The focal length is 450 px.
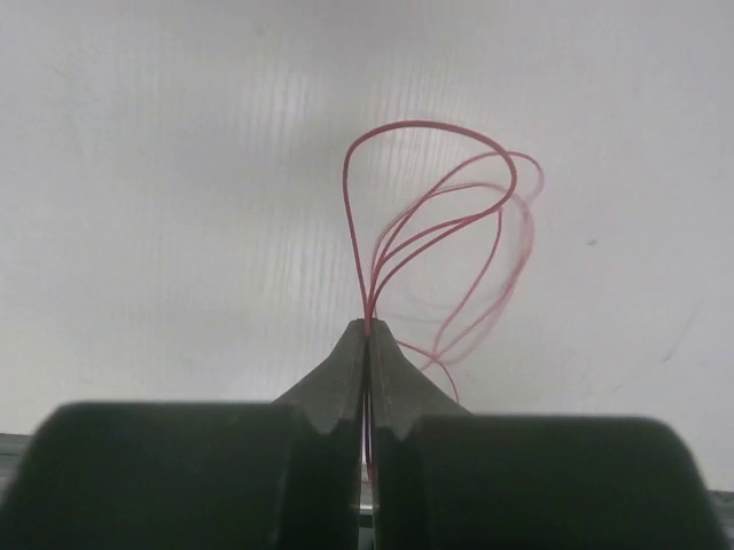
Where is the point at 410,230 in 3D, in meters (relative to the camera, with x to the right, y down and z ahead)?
(0.025, -0.029, 0.264)

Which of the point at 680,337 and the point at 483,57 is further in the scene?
the point at 680,337

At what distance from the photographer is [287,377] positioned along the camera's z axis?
294 millimetres

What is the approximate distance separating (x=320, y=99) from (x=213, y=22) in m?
0.063

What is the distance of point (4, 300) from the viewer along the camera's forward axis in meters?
0.263

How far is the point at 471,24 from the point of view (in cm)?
22.7

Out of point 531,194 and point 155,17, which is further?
point 531,194

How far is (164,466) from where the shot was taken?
31mm

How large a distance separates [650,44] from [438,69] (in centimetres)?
11.4

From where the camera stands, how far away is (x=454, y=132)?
24.5 cm

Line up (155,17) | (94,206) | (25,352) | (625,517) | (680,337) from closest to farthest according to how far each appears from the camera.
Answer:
(625,517), (155,17), (94,206), (25,352), (680,337)

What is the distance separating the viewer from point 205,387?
0.293 meters

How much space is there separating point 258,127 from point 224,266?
8.2 cm

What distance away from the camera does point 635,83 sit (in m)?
0.242

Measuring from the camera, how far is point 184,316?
274 mm

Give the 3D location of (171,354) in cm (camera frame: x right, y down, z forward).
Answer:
(-12.5, 4.7, 28.3)

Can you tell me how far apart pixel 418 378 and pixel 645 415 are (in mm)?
308
